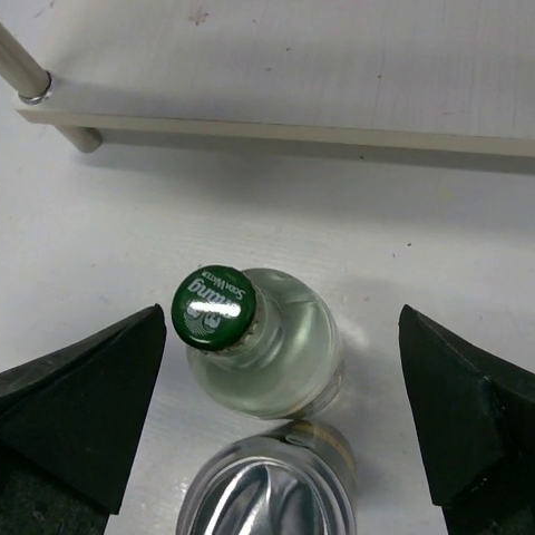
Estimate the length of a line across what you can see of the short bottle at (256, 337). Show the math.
True size ≈ 5.9 cm
Endpoints: (256, 269), (256, 416)
Size in pixels = 416 - 269 = 147 px
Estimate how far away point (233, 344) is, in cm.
13.0
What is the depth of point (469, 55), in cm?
26.8
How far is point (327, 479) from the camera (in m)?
0.132
